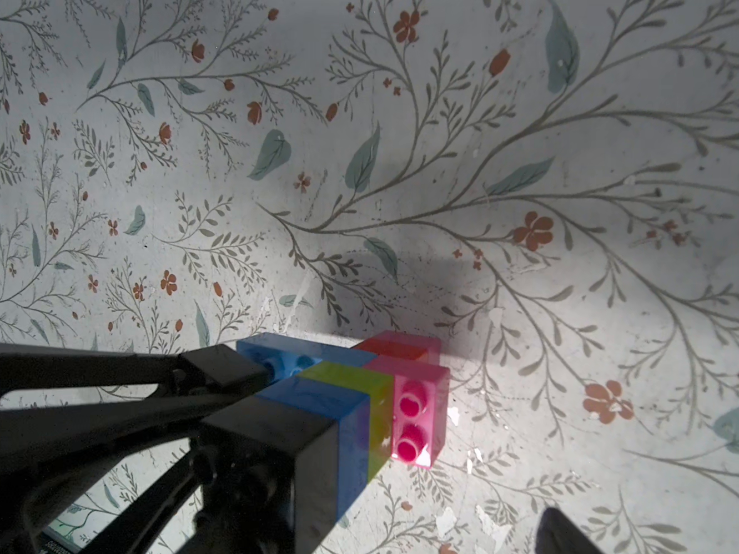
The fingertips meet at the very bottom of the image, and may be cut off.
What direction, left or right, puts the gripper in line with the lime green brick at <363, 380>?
left
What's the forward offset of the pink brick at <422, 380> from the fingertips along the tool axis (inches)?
1.9
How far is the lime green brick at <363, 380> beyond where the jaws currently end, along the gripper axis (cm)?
4.2
